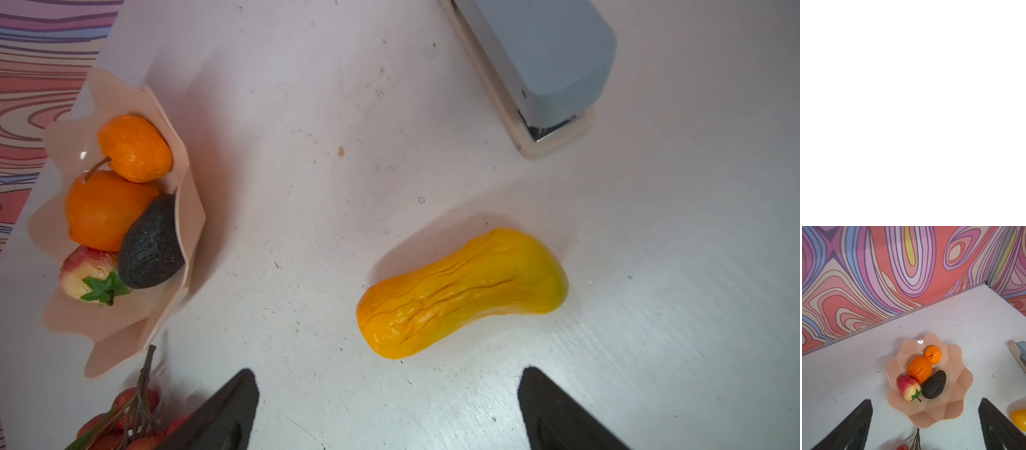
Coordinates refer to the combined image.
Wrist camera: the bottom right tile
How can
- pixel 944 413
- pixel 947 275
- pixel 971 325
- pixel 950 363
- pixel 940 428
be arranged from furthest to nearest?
1. pixel 947 275
2. pixel 971 325
3. pixel 950 363
4. pixel 940 428
5. pixel 944 413

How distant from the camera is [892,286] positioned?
0.503 m

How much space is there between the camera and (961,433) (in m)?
0.335

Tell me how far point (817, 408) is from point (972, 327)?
59.8cm

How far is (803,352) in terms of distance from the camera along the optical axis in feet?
1.738

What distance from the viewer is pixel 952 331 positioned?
0.514 m

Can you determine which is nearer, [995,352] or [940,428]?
[940,428]

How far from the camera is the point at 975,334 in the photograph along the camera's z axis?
497 mm

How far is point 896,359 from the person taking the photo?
1.336ft

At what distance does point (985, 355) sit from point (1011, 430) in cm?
44.2

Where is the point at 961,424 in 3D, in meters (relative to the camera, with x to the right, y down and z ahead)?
(0.135, 0.226, 0.346)

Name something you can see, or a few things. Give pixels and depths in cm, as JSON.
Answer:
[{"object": "red-yellow peach", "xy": [908, 387], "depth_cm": 34.0}, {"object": "pale peach fruit bowl", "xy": [937, 417], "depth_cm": 32.2}, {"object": "dark avocado", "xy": [934, 385], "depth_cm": 35.6}]

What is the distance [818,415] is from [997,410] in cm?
48.6

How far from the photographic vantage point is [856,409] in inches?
3.23

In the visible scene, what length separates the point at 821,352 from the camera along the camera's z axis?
19.86 inches

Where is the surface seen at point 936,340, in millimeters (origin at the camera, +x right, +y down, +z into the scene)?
(80, 9, 432)

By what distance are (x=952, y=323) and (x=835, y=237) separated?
46.4 centimetres

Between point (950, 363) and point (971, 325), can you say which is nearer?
point (950, 363)
